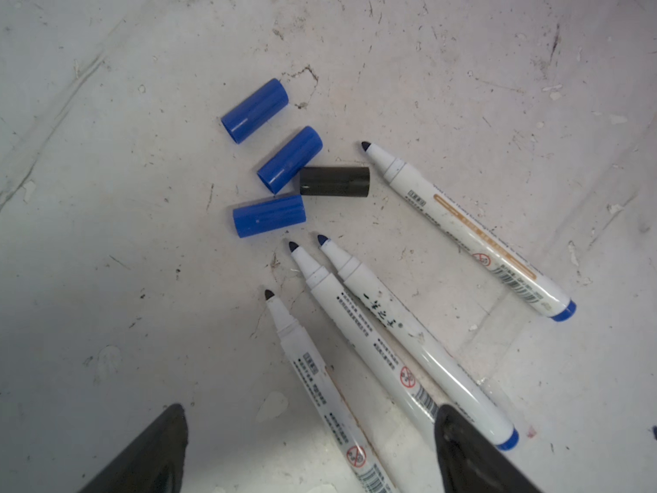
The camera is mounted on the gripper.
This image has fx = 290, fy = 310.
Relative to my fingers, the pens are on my right.
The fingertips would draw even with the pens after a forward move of four centimetres.
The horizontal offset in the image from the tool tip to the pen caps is one centimetre to the left.
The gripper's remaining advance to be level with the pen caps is nine centimetres.
